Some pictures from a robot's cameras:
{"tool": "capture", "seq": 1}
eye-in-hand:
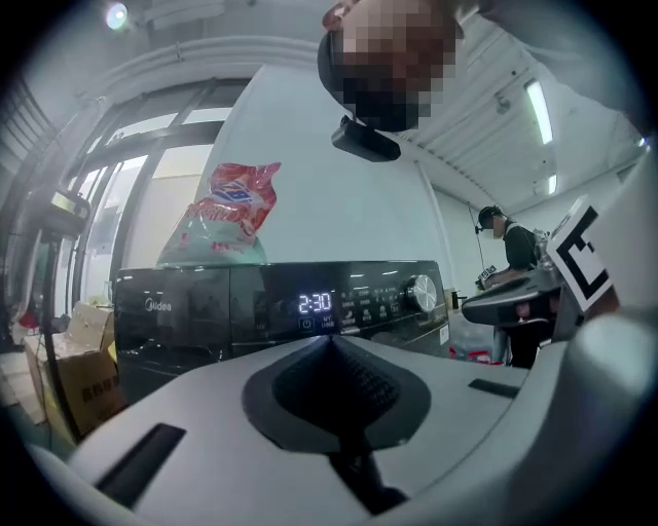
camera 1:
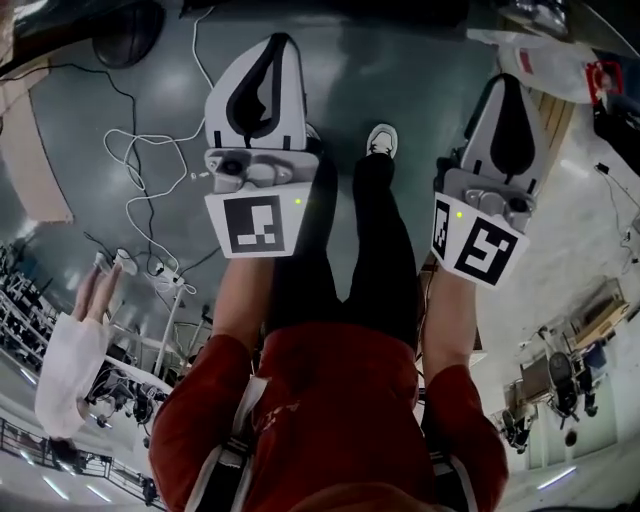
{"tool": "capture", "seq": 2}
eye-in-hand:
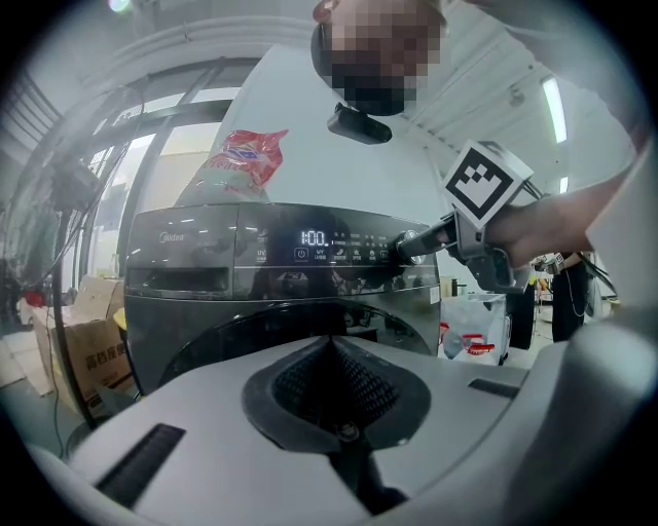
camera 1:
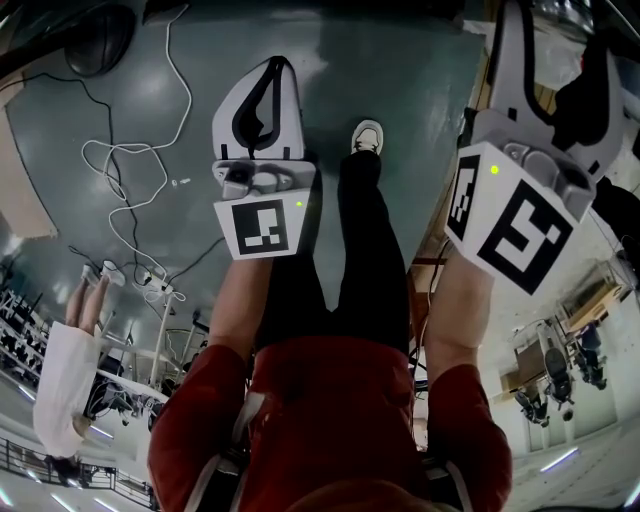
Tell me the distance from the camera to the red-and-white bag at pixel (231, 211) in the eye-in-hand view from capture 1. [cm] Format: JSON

{"answer_cm": 23.1}

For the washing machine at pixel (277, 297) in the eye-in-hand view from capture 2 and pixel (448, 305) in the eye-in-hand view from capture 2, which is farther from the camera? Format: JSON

{"answer": "pixel (448, 305) in the eye-in-hand view from capture 2"}

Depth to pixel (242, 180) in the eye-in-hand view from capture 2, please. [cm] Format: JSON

{"answer_cm": 23.6}

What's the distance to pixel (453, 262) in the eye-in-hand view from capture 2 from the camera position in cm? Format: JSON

{"answer_cm": 150.9}

